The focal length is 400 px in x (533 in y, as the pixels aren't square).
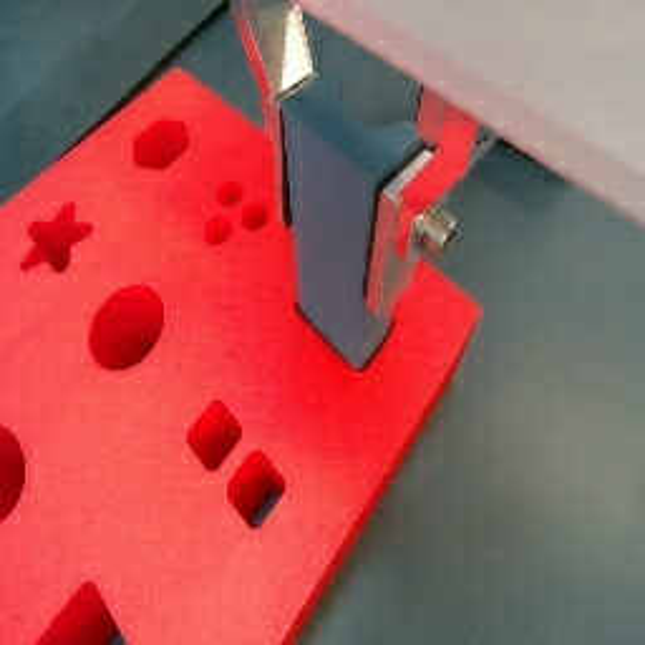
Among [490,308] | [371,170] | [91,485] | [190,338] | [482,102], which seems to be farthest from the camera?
[490,308]

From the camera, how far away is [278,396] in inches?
6.39

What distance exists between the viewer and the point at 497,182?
0.902 ft

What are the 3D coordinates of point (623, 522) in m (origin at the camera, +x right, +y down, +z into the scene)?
(0.147, 0.071, 0.187)

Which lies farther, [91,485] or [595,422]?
[595,422]

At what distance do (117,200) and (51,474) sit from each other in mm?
112

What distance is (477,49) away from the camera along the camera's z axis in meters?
0.066

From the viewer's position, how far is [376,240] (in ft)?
0.379

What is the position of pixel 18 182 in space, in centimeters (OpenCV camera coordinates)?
(-21.5, -7.8, 28.3)

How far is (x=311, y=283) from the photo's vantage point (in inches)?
6.12

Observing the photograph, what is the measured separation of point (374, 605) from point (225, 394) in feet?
0.327

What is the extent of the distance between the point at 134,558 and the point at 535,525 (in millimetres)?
178

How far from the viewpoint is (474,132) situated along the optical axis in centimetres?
8.4

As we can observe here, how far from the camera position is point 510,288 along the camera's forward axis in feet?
0.790

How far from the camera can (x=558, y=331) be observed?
0.228 m

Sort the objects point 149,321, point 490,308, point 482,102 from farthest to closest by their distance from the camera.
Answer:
point 490,308
point 149,321
point 482,102

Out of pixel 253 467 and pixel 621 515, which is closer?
pixel 253 467

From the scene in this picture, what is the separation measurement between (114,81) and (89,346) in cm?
21.9

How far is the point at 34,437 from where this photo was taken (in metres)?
0.161

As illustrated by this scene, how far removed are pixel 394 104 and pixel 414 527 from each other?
240 mm

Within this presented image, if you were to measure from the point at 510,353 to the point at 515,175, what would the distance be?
11.0 centimetres

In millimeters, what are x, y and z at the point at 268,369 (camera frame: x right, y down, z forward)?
(-20, 14, 168)

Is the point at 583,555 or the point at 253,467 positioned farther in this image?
the point at 583,555
